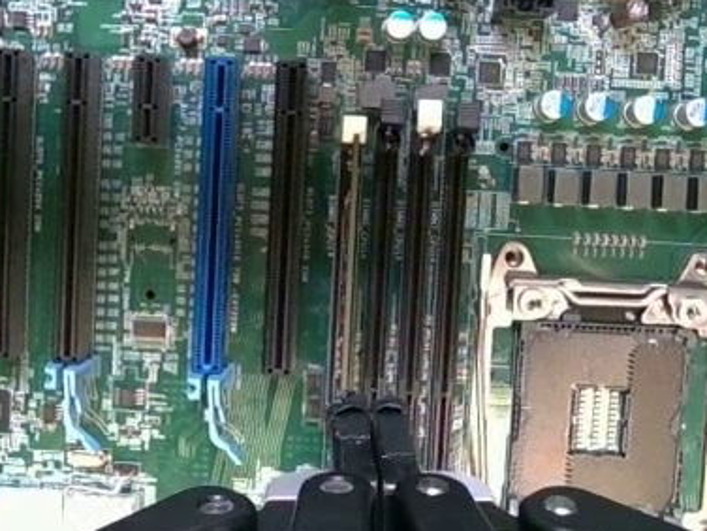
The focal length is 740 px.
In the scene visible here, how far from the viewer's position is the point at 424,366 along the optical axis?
0.223m

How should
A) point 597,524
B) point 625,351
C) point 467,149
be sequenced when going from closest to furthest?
1. point 597,524
2. point 467,149
3. point 625,351

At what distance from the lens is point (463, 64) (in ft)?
0.709

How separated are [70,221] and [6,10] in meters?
0.066

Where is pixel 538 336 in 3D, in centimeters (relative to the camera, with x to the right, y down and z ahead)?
(5.4, 2.0, 22.2)

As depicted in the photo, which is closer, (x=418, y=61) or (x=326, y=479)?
(x=326, y=479)

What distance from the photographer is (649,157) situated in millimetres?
221

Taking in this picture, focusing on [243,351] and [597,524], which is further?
[243,351]

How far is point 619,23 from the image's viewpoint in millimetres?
213

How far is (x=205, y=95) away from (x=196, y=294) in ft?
0.185

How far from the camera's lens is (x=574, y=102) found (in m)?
0.218

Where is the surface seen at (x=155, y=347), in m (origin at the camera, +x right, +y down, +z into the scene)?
(-0.060, 0.024, 0.221)

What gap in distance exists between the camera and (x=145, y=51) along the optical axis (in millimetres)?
212

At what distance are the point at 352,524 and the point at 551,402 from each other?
0.137m

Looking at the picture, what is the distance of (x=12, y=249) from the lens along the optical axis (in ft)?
0.693

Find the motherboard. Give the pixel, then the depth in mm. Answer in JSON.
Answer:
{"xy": [179, 285], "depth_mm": 219}

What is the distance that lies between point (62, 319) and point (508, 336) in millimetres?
130

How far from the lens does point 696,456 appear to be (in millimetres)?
229
